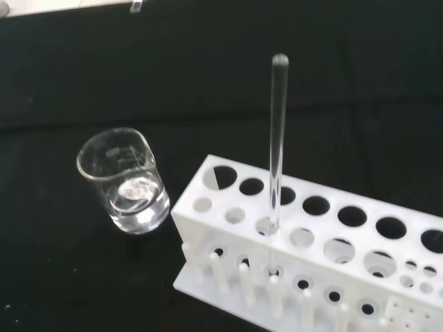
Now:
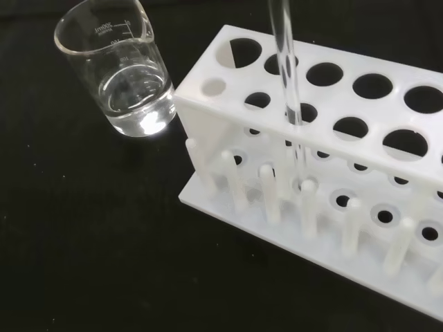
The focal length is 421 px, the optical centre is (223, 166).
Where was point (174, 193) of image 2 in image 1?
[168, 281]
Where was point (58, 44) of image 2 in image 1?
[80, 170]
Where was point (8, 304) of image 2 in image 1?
out of view
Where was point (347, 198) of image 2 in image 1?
[306, 282]
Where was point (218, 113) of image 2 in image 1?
[207, 225]
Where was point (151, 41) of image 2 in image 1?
[153, 166]
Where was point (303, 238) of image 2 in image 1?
[274, 317]
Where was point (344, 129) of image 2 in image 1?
hidden
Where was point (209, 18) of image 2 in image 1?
[190, 130]
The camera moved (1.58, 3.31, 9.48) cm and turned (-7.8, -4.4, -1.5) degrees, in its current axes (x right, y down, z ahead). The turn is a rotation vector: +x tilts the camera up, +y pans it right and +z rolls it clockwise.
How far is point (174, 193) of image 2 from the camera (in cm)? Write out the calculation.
Match in image 1: (168, 281)
Lens distortion: small
With the camera's turn undone = (168, 281) rotated by (7.8, 4.4, 1.5) degrees = (200, 220)
Parallax in y = 220 − 193 = 27 px
Pixels from centre = 220 − 166 = 54 px
Depth = (focal length × move down − pixels from centre × move ahead) / parallax = (421 × 3.31 − 54 × 9.48) / 27 = (1393.51 − 511.92) / 27 = 881.59 / 27 = 32.7 cm
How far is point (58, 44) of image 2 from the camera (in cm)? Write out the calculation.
Match in image 1: (80, 170)
Lens distortion: small
With the camera's turn undone = (80, 170) rotated by (7.8, 4.4, 1.5) degrees = (115, 110)
Parallax in y = 110 − 44 = 66 px
Pixels from centre = 110 − 166 = -56 px
Depth = (focal length × move down − pixels from centre × move ahead) / parallax = (421 × 3.31 − (-56) × 9.48) / 66 = (1393.51 − (-530.88)) / 66 = 1924.39 / 66 = 29.2 cm
